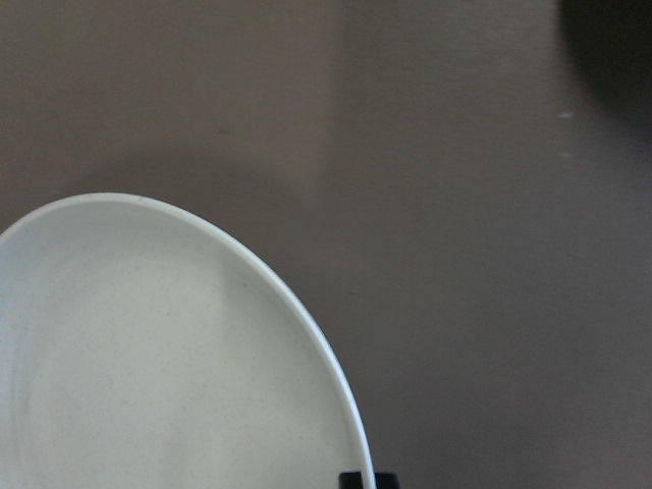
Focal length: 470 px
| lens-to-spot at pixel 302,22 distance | 0.19 m |
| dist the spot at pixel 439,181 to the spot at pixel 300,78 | 0.07 m |
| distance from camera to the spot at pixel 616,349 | 0.17 m |
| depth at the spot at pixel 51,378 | 0.21 m |
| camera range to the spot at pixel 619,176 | 0.17 m |
